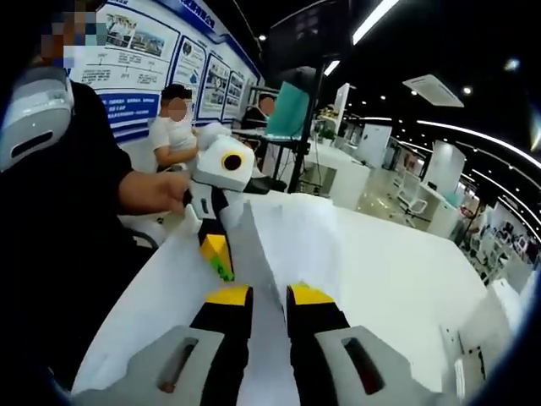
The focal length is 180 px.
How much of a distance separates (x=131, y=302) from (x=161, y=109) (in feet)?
4.529

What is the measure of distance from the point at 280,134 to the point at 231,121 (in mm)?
3494

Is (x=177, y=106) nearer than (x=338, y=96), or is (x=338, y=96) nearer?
(x=177, y=106)

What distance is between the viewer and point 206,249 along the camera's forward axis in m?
0.172

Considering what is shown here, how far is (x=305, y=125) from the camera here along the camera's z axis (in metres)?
0.775

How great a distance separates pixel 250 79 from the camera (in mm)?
3935

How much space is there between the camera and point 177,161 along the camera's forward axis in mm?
1102

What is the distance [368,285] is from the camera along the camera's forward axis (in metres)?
0.279

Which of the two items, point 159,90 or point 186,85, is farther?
point 186,85

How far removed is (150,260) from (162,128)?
46.16 inches

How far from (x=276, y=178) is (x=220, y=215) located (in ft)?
5.221

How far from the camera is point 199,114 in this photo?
229.1 centimetres

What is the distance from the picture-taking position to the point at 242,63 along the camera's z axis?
117.36 inches

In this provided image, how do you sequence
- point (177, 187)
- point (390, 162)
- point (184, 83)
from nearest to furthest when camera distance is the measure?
point (177, 187) → point (184, 83) → point (390, 162)

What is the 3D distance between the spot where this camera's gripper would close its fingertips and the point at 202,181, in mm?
164

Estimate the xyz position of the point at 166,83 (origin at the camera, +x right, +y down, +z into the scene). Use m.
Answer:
(-1.074, -1.281, 1.303)

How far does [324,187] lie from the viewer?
2.095m

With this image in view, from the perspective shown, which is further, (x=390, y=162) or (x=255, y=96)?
(x=390, y=162)

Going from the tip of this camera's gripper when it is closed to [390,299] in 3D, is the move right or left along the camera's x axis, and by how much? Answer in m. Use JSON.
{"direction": "right", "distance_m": 0.223}

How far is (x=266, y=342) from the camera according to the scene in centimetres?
16.8

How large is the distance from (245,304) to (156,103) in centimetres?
198.1

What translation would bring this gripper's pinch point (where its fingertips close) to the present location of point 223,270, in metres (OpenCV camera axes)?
(-0.056, 0.007, 0.033)

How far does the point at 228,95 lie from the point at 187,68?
1.682 m

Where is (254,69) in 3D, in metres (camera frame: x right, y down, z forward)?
(-0.414, -3.832, 3.944)

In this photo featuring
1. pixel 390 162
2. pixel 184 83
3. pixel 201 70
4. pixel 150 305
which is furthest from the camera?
pixel 390 162

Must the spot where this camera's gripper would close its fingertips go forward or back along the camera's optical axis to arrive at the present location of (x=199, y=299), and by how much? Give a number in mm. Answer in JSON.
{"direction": "forward", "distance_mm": 75}

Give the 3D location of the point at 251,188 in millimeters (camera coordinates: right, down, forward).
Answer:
(-53, -51, 521)
